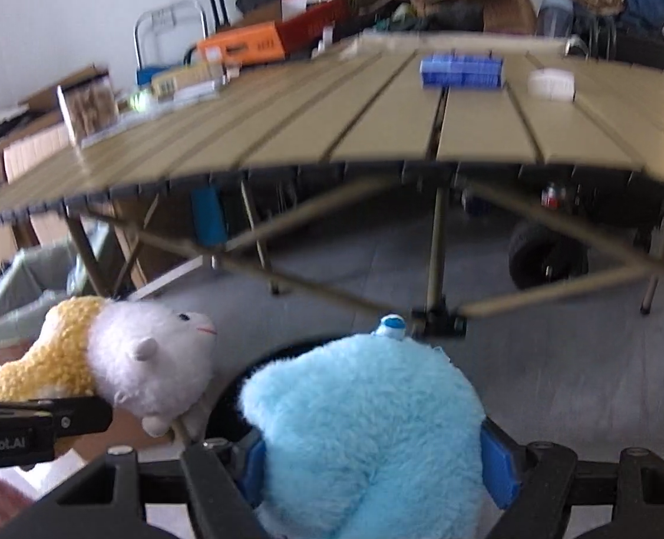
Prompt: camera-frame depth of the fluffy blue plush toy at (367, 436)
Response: approximately 0.11 meters

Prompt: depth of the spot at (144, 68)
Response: approximately 1.27 meters

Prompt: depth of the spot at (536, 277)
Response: approximately 0.82 meters

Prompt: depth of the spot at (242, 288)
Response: approximately 1.06 meters

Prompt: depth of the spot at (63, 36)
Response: approximately 1.33 meters

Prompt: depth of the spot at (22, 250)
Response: approximately 1.18 meters

